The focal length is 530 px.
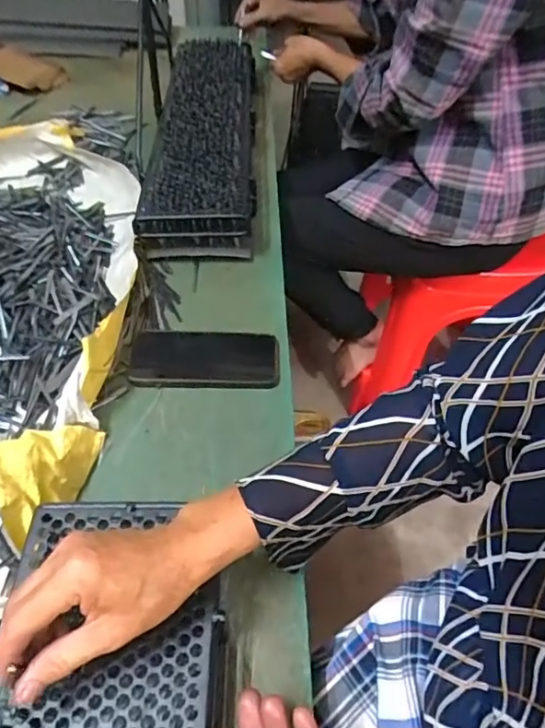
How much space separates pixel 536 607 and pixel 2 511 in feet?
1.233

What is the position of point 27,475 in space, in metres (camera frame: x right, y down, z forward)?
(-0.204, 0.092, 0.442)

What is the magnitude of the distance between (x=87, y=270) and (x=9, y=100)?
0.641 m

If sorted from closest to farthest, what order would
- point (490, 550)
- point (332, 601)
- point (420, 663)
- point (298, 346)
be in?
point (490, 550), point (420, 663), point (332, 601), point (298, 346)

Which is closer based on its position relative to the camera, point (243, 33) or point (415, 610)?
point (415, 610)

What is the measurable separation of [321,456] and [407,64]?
26.17 inches

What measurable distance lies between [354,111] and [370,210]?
16.2 centimetres

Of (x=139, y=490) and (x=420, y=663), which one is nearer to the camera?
(x=420, y=663)

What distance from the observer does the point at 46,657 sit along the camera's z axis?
30.7 cm

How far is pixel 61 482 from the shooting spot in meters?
0.473

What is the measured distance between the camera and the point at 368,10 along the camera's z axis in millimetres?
1113

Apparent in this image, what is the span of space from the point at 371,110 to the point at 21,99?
710 millimetres

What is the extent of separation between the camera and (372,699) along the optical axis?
0.426 meters

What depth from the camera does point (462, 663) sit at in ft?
1.267

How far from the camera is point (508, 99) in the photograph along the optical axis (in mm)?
768

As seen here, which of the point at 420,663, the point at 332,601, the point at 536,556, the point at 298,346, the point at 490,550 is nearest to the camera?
the point at 536,556

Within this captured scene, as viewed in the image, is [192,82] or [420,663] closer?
[420,663]

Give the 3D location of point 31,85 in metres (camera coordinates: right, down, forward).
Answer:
(-0.502, -0.580, 1.109)

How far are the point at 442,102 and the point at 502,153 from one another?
0.117m

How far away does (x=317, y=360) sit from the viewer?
1.422 metres

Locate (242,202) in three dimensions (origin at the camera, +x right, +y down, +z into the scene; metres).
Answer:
(-0.040, -0.215, 0.707)

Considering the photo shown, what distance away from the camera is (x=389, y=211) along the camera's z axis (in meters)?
0.876

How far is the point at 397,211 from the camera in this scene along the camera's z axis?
0.873 m
